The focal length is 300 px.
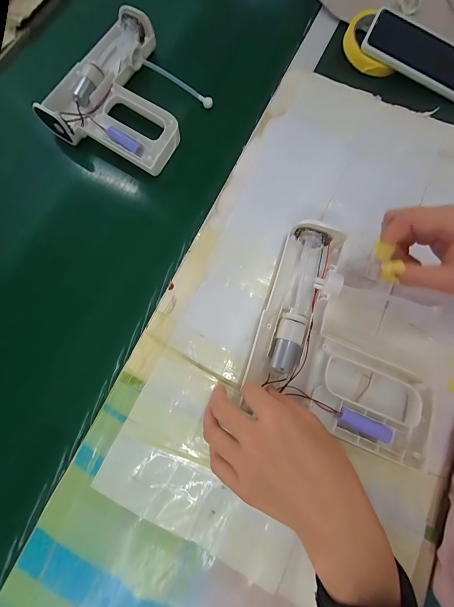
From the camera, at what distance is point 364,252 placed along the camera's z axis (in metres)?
0.348

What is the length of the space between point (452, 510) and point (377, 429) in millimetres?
96

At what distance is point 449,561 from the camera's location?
26.6 centimetres

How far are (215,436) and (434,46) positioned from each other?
58.2 centimetres

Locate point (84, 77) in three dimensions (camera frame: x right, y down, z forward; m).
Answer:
(-0.197, -0.314, 0.389)

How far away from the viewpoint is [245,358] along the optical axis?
0.324 m

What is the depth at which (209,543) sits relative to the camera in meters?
0.287

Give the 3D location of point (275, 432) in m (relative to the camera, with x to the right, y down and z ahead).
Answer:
(0.036, 0.093, 0.221)

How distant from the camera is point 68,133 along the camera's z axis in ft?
1.246

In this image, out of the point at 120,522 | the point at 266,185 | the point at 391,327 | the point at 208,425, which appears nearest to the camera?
the point at 208,425

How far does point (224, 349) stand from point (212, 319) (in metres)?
0.036

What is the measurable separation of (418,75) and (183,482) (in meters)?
0.587

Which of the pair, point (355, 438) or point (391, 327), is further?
point (391, 327)

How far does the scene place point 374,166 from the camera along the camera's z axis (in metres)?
0.419

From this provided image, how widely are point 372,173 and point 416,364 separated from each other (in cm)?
27.5

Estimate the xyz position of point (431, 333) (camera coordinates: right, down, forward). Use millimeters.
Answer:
(226, 32, 330)

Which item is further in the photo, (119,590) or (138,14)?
(138,14)

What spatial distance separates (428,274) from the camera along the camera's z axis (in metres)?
0.243

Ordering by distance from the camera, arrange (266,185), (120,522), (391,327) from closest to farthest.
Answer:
(120,522) → (391,327) → (266,185)

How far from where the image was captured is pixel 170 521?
0.288m

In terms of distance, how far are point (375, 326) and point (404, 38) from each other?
15.96 inches

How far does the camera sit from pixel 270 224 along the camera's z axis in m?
0.367

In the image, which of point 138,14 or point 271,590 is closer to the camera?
point 271,590
